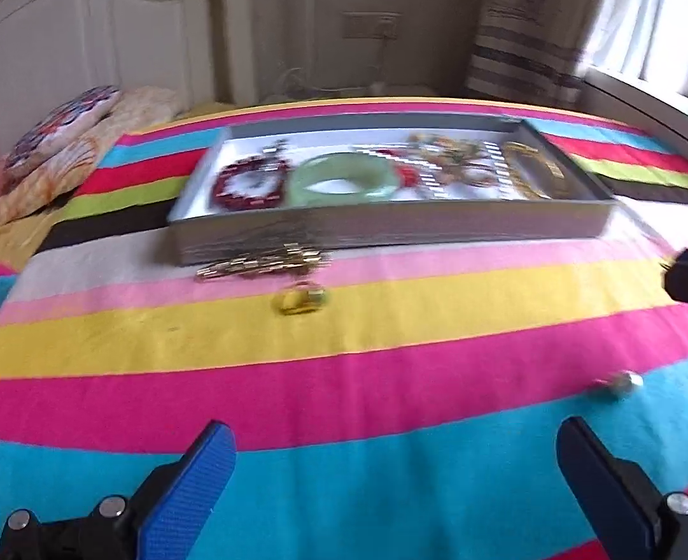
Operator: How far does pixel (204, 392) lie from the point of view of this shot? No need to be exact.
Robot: 167 mm.
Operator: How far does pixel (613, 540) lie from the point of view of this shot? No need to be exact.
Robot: 57 mm.
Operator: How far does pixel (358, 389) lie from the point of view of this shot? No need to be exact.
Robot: 164 mm.
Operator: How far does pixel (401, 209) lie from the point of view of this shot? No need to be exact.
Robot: 218 mm.
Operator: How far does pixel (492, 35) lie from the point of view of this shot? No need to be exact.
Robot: 786 mm.
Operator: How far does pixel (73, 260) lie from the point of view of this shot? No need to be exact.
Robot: 255 mm.
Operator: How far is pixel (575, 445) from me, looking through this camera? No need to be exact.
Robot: 86 mm.
